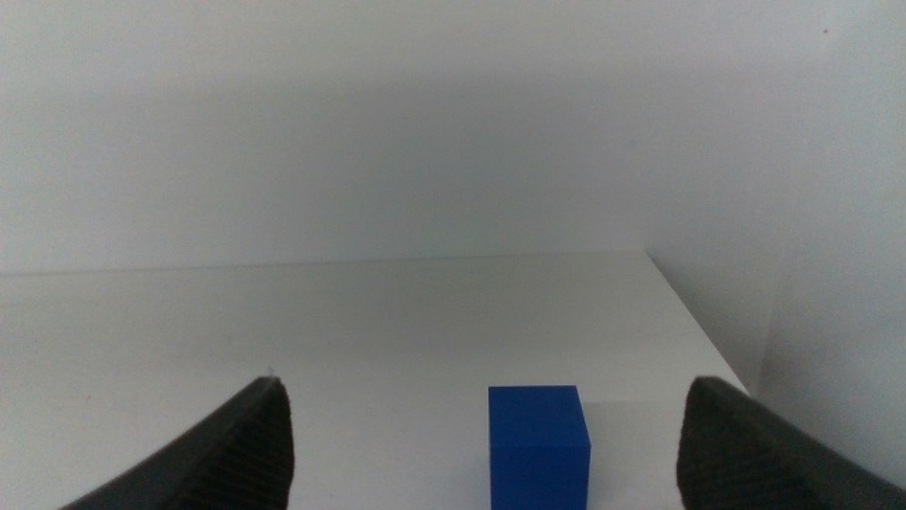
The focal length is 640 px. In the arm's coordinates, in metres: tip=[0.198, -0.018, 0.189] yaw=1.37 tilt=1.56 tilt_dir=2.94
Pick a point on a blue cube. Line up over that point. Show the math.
Blue cube: pixel (538, 445)
Where the gripper would land: below the picture
Gap right in the picture ≈ 0.031 m
Gap up in the picture ≈ 0.163 m
Picture right, in the arm's axes = (cos(yaw), sin(yaw)) = (cos(1.37), sin(1.37)) = (0.199, 0.980)
Picture up, in the arm's axes = (-sin(yaw), cos(yaw)) = (-0.980, 0.199)
Move = gap right * picture right + gap up * picture up = 0.031 * (0.199, 0.980) + 0.163 * (-0.980, 0.199) = (-0.154, 0.063) m
New position = tip + move = (0.198, -0.018) + (-0.154, 0.063) = (0.044, 0.045) m
Length of the move = sqrt((-0.154)^2 + 0.063^2) = 0.166 m
Lined up before moving (within 0.02 m)? 0.166 >= 0.02, so no
